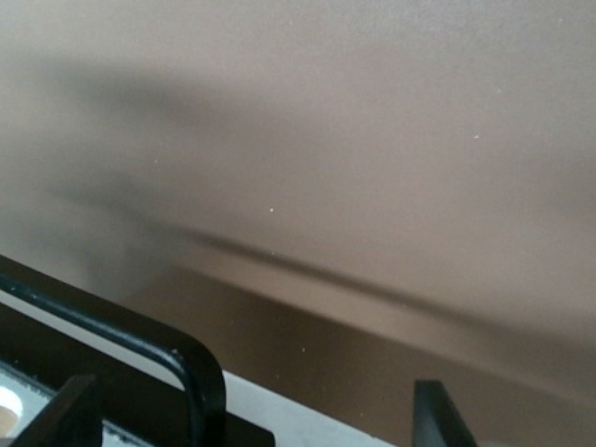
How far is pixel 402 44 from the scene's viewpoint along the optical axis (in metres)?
0.263

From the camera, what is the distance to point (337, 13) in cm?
27.4

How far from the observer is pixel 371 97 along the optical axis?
0.909 feet

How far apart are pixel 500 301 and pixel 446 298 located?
0.027 meters

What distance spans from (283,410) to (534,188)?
0.502 ft

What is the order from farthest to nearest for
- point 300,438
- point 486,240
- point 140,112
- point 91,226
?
point 91,226, point 140,112, point 486,240, point 300,438

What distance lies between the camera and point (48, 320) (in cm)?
23.9

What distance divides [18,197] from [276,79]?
26.5 centimetres

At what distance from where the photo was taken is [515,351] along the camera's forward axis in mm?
275

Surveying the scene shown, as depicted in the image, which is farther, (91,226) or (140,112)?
(91,226)

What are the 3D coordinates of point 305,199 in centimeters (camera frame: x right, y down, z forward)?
(0.4, -1.4, 31.0)

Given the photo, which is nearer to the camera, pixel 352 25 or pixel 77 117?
pixel 352 25

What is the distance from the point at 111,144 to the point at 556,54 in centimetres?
28.5

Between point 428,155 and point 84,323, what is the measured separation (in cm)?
17.8

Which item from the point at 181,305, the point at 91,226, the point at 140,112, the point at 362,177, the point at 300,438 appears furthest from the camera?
the point at 91,226

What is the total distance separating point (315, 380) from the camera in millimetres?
338

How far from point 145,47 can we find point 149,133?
55 mm

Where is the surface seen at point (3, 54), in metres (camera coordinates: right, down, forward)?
(-0.229, -0.131, 0.406)

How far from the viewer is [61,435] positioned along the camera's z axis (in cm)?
12.7

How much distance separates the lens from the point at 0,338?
0.718 feet

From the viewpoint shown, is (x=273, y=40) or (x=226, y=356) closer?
(x=273, y=40)

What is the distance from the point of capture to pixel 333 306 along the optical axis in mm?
320

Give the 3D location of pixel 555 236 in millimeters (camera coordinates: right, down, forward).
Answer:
(122, 6, 252)
